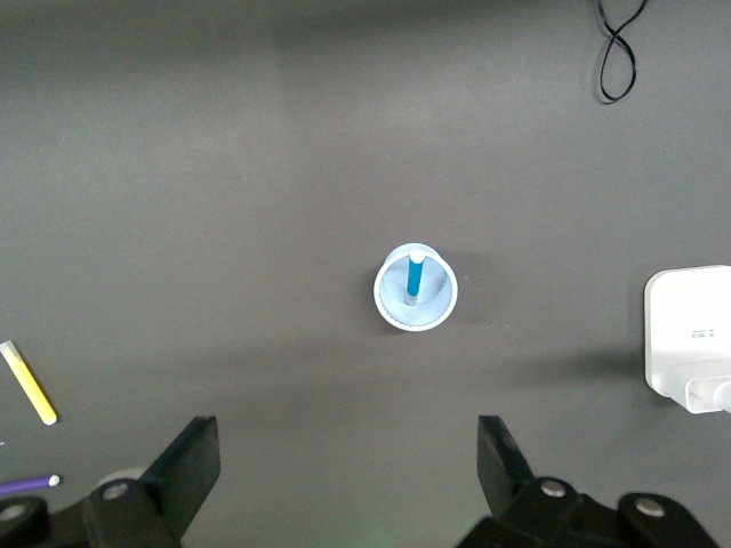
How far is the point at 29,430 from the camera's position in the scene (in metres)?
0.647

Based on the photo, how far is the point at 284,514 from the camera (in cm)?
65.2

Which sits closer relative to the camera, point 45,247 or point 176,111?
point 176,111

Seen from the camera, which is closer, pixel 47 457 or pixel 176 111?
pixel 176 111

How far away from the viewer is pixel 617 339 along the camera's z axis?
580mm

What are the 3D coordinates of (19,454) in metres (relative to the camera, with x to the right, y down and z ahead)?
(-0.521, 0.268, 0.655)

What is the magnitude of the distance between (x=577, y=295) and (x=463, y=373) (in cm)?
18.1

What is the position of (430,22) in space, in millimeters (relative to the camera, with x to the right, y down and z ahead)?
(73, -301, 520)

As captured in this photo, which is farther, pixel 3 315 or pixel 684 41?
pixel 3 315

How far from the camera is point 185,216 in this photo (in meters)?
0.577

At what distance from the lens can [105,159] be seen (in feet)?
1.862

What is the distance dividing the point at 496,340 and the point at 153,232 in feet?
1.565

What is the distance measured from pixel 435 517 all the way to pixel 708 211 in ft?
1.806

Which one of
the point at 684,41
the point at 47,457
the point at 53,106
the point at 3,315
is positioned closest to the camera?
the point at 684,41

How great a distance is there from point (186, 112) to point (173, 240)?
0.539 feet

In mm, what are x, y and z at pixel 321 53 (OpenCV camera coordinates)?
(-57, -270, 532)

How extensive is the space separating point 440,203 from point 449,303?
0.139m

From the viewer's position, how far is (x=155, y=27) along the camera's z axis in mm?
536

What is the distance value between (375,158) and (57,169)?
41.6cm

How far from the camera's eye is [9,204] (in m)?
0.584

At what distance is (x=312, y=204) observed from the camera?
0.566 metres

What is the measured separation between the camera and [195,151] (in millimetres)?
560

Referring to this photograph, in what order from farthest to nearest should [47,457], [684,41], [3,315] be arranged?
[47,457], [3,315], [684,41]
